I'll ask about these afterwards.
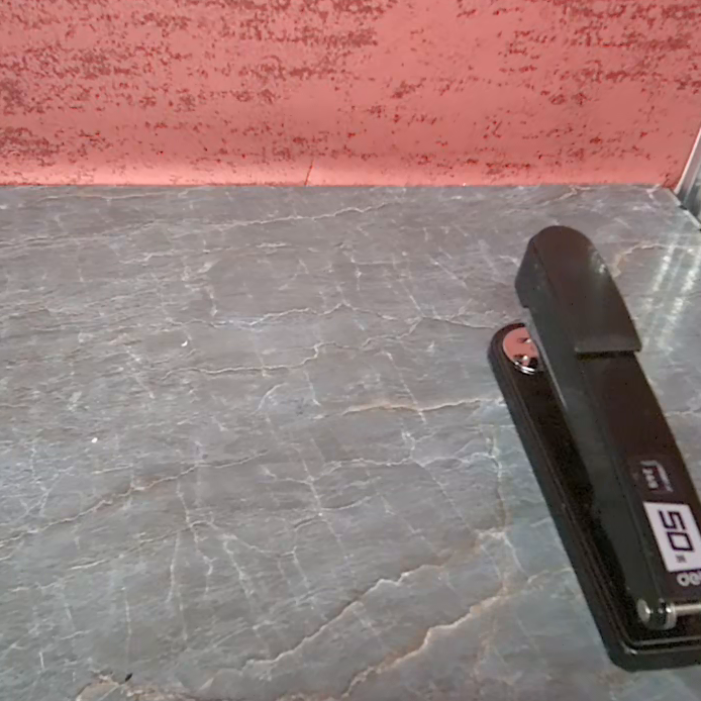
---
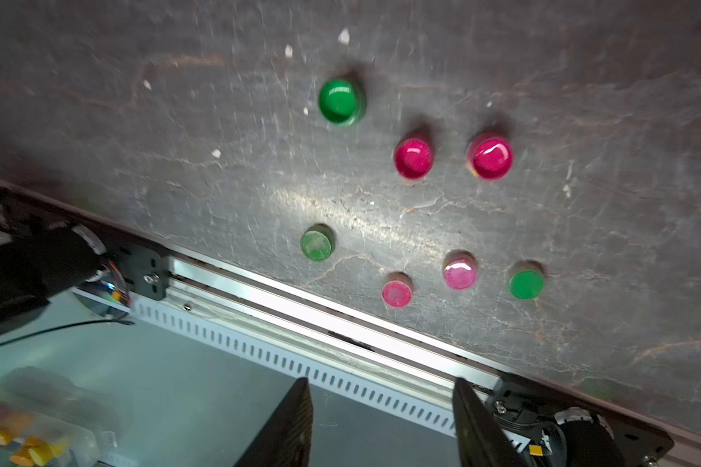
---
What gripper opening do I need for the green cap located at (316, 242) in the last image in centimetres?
Around 3.8cm across.
